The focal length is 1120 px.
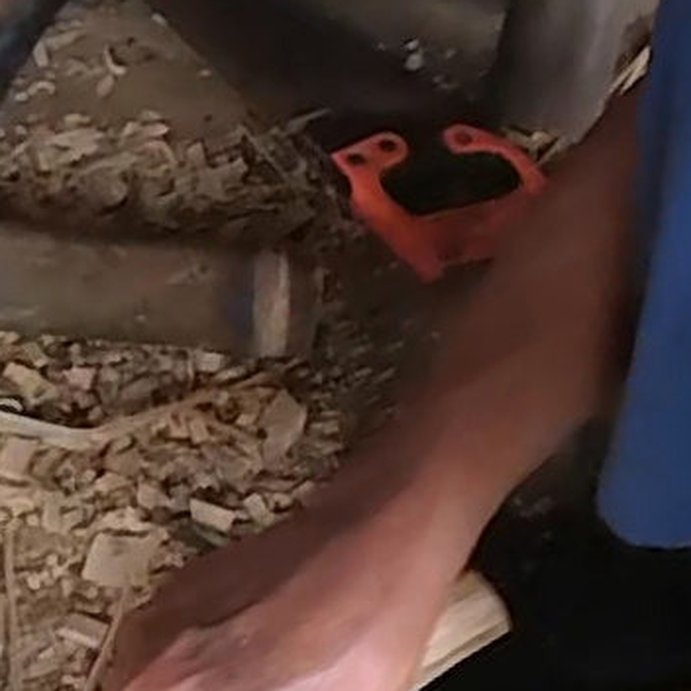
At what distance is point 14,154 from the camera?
0.711 m

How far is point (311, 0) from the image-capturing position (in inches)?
32.68

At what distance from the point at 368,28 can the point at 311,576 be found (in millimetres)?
557

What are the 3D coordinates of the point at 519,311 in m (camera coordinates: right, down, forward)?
(0.058, -0.012, 0.385)

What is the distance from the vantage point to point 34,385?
0.618 meters

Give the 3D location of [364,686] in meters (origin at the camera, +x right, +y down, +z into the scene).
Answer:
(0.005, 0.103, 0.343)

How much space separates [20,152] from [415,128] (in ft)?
0.844

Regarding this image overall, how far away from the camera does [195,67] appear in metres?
0.771

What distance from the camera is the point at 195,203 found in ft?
2.321

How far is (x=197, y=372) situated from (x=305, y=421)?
0.068m

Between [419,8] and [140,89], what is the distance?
0.223m

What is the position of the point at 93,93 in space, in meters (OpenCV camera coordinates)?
(-0.172, -0.172, 0.750)

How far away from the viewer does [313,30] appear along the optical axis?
0.807 meters

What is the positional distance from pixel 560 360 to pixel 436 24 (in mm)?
513

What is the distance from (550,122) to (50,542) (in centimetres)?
41.9

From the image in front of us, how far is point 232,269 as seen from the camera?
1.983 ft

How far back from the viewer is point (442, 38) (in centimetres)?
82.2

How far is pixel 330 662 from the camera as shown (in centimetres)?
33.7
